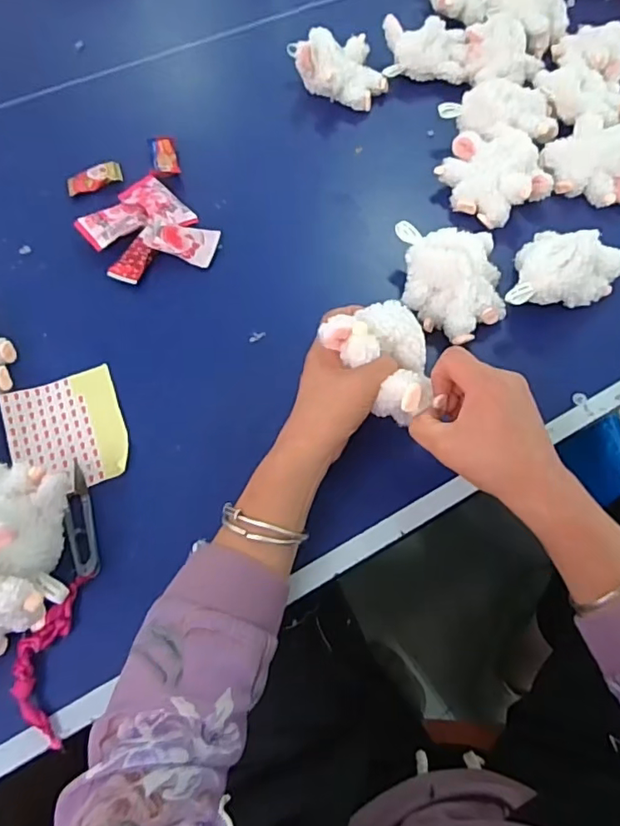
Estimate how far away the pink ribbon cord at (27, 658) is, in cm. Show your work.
Edges: (80, 576), (50, 749)
Physical span ≈ 13.2 cm
Apparent span = √((80 − 50)² + (749 − 576)²) = 176 px
Focal length ≈ 550 px
Depth = focal length × physical span ÷ apparent span = 550 × 13.2 ÷ 176 = 41.2 cm
